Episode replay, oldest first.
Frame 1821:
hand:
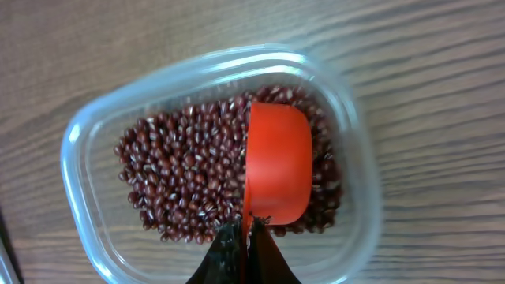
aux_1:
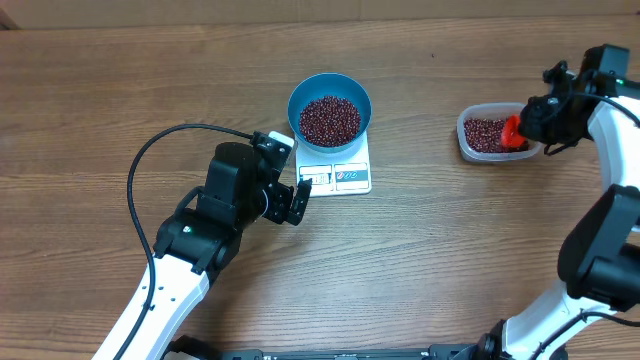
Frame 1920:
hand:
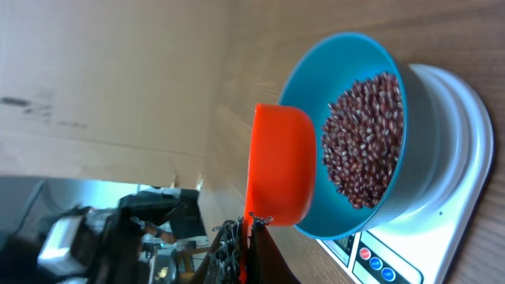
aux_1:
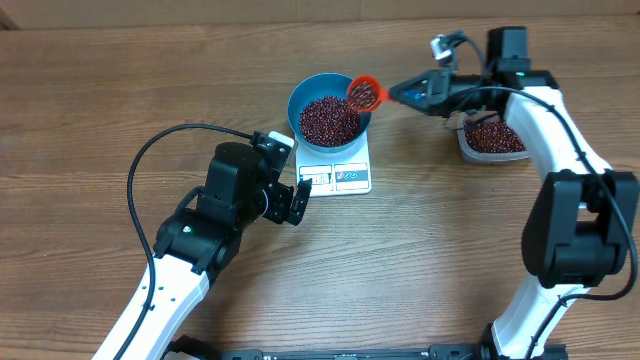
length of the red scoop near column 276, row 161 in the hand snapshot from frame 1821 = 60mm
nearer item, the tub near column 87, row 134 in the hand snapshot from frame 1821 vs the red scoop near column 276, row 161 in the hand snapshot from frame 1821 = the red scoop
